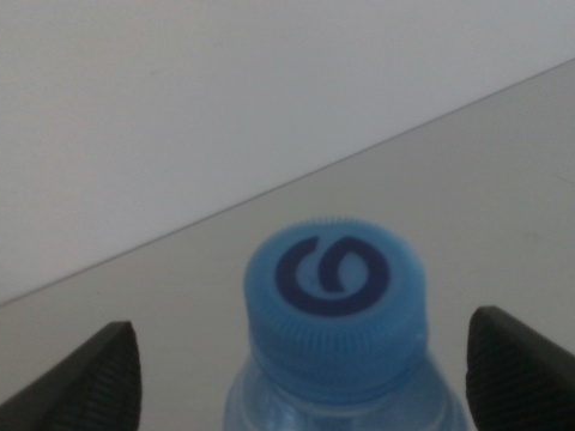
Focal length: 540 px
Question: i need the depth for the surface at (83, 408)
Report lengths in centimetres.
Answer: approximately 9.0 cm

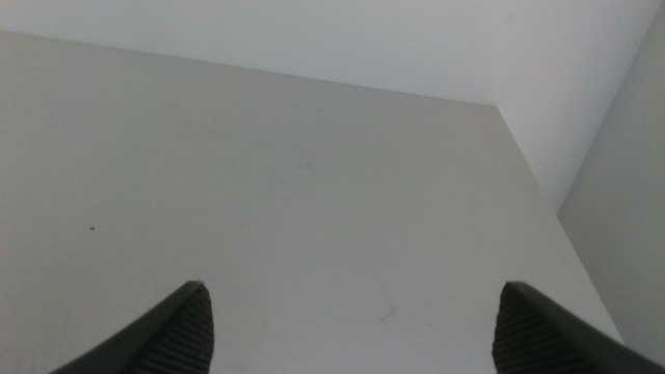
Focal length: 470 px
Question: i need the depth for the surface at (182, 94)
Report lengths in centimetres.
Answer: approximately 53.1 cm

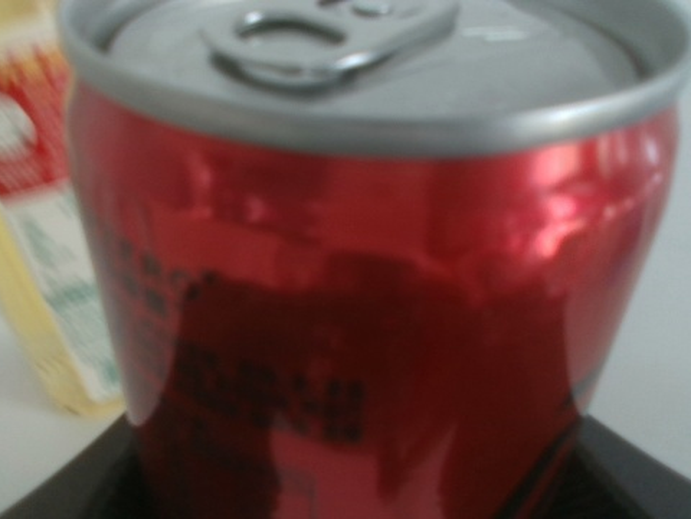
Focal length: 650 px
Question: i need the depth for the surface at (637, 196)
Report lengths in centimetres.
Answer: approximately 41.3 cm

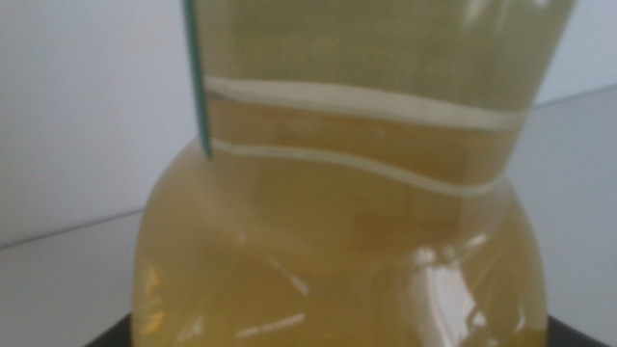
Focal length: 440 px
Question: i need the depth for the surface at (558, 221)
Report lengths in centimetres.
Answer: approximately 25.7 cm

